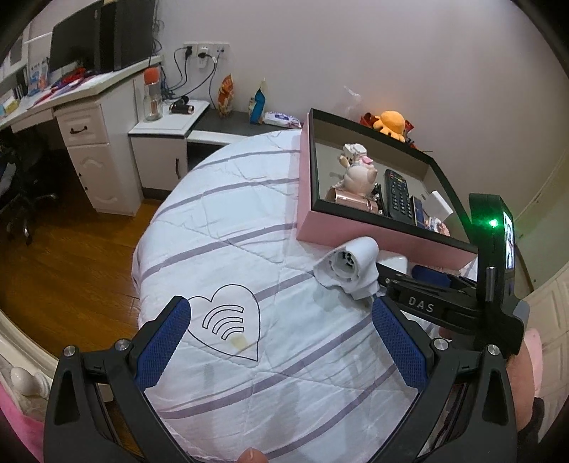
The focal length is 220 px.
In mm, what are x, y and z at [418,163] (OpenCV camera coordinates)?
(290, -148, 372)

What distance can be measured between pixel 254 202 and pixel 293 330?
14.5 cm

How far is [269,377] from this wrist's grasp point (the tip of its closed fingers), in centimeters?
7.7

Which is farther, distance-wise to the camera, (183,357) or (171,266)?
(171,266)

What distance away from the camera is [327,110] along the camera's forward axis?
104.3cm

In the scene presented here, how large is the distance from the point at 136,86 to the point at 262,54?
0.62m

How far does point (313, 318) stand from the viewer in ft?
0.59

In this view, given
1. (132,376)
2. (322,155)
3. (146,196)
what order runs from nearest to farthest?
(132,376) → (322,155) → (146,196)

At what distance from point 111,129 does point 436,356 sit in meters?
1.03

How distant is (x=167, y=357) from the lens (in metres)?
0.08

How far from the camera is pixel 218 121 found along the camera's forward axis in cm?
94.2

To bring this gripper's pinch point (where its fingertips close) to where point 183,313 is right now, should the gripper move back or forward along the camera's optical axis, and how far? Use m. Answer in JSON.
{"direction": "back", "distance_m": 0.033}

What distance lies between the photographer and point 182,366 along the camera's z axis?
0.13 metres

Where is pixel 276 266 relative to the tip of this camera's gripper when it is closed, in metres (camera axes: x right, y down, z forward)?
(-0.002, -0.005, 0.074)

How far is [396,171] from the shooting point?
0.38m

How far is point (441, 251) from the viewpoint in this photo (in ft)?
0.75

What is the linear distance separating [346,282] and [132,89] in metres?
1.08

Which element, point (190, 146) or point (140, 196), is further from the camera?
point (140, 196)

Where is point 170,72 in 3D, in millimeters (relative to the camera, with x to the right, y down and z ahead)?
(-586, -868, 831)

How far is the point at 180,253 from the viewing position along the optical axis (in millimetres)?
188

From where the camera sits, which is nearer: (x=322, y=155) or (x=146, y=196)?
(x=322, y=155)

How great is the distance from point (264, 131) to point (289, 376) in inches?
40.10

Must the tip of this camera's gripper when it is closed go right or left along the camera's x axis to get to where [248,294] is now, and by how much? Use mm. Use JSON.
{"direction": "left", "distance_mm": 26}

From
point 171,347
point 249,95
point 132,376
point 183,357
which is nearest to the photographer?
point 132,376

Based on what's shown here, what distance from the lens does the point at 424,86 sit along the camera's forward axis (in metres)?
0.82

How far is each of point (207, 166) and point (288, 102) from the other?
0.98 metres

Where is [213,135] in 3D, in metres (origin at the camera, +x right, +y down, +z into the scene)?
(-0.289, -0.434, 0.864)
